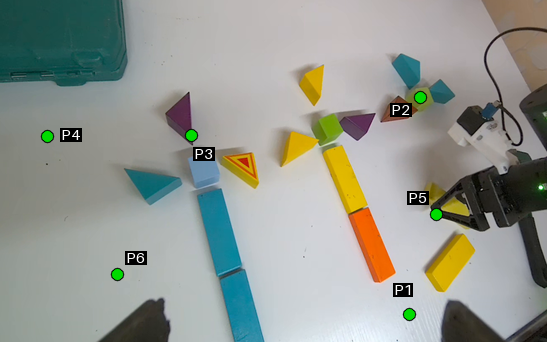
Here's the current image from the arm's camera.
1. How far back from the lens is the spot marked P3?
35.8 centimetres
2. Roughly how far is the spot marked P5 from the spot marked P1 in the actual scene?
13.7 centimetres
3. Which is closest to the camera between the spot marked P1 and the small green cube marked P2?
The spot marked P1
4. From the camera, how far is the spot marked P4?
34.4 centimetres
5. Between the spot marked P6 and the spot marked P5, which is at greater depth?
The spot marked P5
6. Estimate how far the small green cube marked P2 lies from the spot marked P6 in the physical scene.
48.3 centimetres
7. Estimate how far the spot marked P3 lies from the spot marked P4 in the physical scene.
15.3 centimetres
